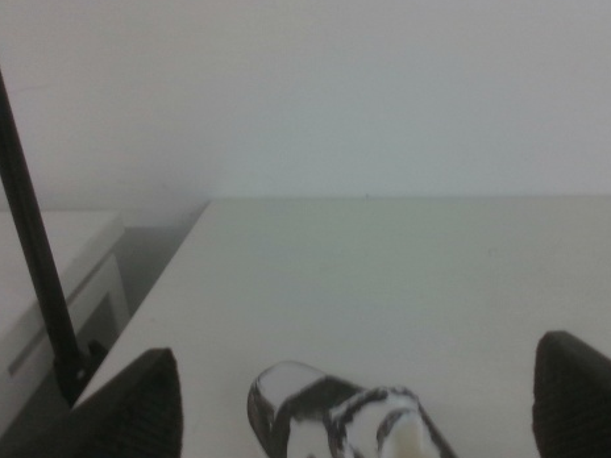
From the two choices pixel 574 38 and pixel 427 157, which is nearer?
pixel 574 38

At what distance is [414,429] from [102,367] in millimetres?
245

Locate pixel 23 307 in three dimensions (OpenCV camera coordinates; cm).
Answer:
(-22.1, 6.2, 48.7)

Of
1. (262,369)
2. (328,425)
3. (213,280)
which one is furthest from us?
(213,280)

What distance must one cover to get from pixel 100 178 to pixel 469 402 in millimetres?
493

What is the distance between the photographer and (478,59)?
0.55m

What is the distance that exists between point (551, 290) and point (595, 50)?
0.789 ft

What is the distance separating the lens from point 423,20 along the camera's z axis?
1.786 feet

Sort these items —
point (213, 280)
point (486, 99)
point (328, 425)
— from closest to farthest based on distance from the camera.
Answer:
point (328, 425) → point (213, 280) → point (486, 99)

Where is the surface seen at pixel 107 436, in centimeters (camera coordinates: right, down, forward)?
(-2.9, 3.0, 8.9)

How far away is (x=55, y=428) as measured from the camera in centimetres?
8.9

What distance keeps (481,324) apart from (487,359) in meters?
0.04

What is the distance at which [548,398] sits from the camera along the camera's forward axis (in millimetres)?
107

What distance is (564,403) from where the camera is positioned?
0.10 m

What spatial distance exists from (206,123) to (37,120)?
0.18 m

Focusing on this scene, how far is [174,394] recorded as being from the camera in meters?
0.12

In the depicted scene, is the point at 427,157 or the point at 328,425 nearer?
the point at 328,425

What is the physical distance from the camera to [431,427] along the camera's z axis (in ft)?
0.82

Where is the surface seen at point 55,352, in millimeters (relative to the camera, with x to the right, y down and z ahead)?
(-198, 99, 493)

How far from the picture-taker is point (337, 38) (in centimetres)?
56.6

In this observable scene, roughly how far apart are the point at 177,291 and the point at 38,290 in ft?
0.34

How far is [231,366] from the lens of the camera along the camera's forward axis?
1.304ft
